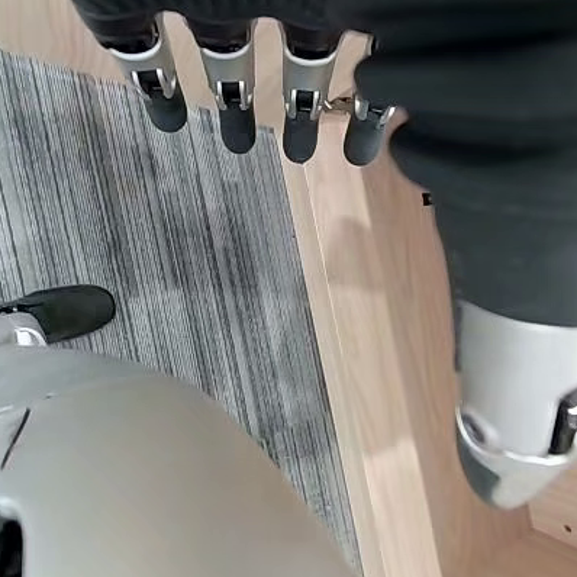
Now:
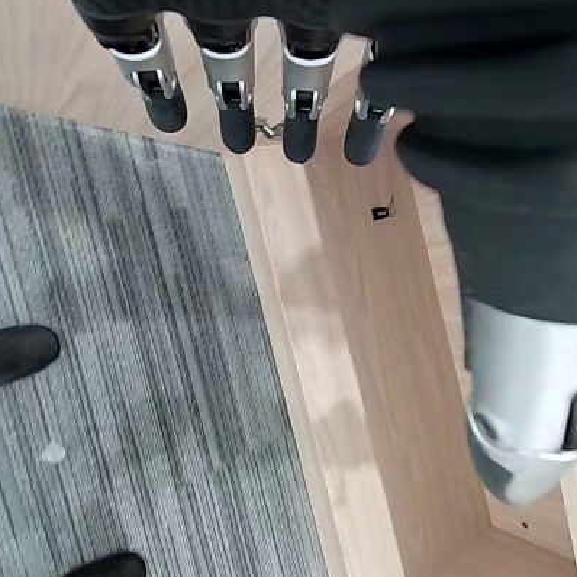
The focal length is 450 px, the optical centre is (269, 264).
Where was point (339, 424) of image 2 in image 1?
[380, 408]
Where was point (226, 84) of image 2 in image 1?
on the gripper
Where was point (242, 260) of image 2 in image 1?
[289, 238]
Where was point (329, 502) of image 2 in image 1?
[366, 485]
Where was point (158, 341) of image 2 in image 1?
[206, 311]
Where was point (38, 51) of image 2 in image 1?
hidden
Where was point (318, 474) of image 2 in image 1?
[355, 457]
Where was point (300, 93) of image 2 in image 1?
on the gripper
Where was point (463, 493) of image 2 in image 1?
hidden
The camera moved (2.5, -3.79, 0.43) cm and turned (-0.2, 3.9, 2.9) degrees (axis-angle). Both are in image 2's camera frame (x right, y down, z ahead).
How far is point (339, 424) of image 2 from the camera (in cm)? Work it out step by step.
Same point in image 1: (380, 408)
Lens distortion: small
With the camera's turn undone = (380, 408) rotated by (0.2, -3.9, -2.9) degrees = (355, 399)
Shift in y = 399 − 424 = -25 px
Pixels from centre = 399 − 264 = 135 px
Depth = (focal length × move down − pixels from centre × move ahead) ÷ shift = (450 × (-3.79) − 135 × 0.43) ÷ (-25) = (-1705.5 − 58.05) ÷ (-25) = -1763.55 ÷ (-25) = 70.5 cm
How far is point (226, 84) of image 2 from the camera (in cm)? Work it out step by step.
Same point in image 1: it moves with the camera, so can't triangulate
Depth ≈ 15.2 cm
